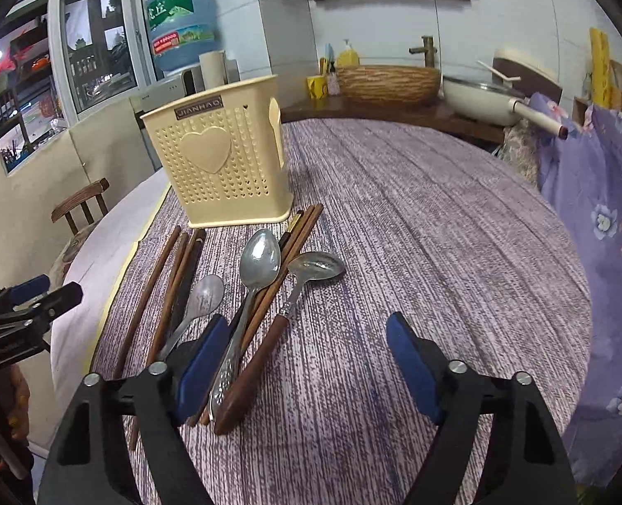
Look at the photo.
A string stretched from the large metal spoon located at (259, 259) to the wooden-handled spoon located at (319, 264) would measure 0.049 m.
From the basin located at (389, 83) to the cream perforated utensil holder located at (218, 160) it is 0.646 m.
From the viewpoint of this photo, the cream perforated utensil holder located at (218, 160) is 0.227 m away.
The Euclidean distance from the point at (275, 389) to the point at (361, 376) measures 0.055 m.
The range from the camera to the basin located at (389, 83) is 0.606 m.
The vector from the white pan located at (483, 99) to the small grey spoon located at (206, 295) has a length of 0.761 m.
